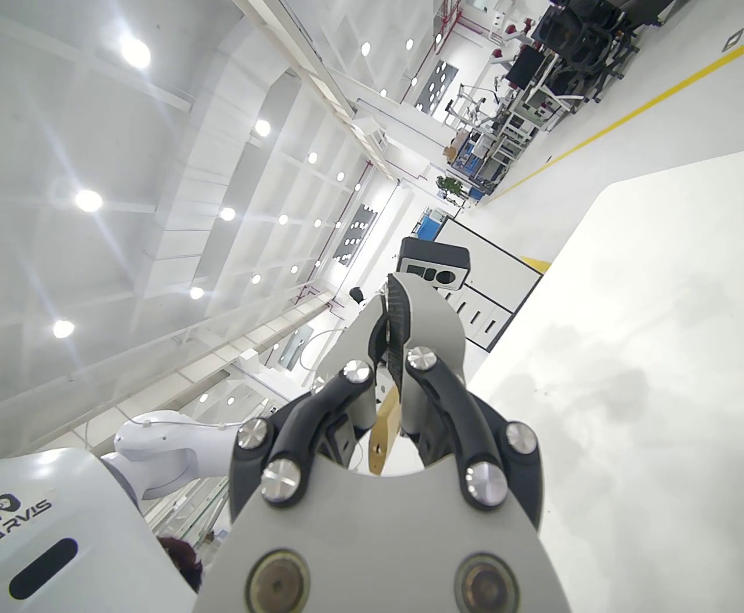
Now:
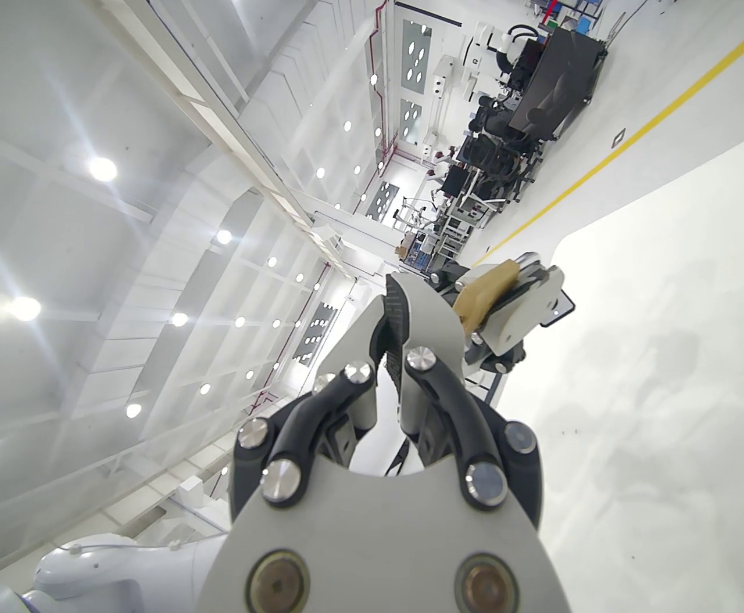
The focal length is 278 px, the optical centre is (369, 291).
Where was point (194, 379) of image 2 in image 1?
[246, 269]
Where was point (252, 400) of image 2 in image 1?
[297, 292]
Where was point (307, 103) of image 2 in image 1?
out of view
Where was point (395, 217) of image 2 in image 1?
[448, 110]
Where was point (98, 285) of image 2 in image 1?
[150, 180]
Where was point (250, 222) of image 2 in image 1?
[289, 110]
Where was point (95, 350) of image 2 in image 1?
[156, 241]
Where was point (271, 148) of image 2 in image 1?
[311, 16]
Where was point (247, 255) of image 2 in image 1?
[287, 148]
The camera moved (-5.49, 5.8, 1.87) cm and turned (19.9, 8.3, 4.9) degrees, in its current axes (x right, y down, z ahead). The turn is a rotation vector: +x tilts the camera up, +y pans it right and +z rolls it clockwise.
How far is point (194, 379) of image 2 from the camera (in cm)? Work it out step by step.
Same point in image 1: (246, 269)
Lens distortion: small
Without the rotation = (246, 269) rotated by (-19.9, -8.3, -4.9) degrees = (190, 384)
Parallax in y = 384 − 379 = 5 px, too small to triangulate
Estimated depth ≈ 446.5 cm
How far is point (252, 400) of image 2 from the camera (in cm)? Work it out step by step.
Same point in image 1: (297, 292)
Lens distortion: small
Without the rotation = (297, 292) rotated by (-19.9, -8.3, -4.9) degrees = (250, 405)
Parallax in y = 405 − 400 = 5 px, too small to triangulate
Estimated depth ≈ 633.7 cm
